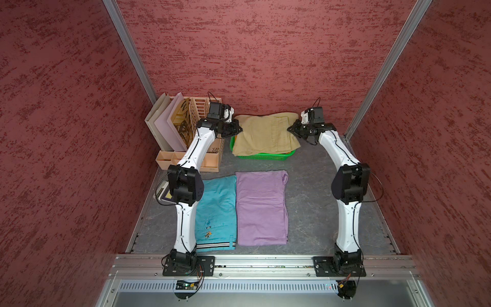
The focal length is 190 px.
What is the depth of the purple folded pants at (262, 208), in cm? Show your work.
True size ≈ 25.4 cm
Endpoints: (236, 208), (288, 208)
Size in the image = 288 - 236 = 52 px
Depth = focal length × true size / size in the image = 190 × 25.4 / 52 = 92.8 cm
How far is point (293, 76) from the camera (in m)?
0.949
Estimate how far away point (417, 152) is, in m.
0.753
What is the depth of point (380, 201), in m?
0.973
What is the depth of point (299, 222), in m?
0.875
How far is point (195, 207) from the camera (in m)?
0.618
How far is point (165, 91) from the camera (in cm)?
102.0
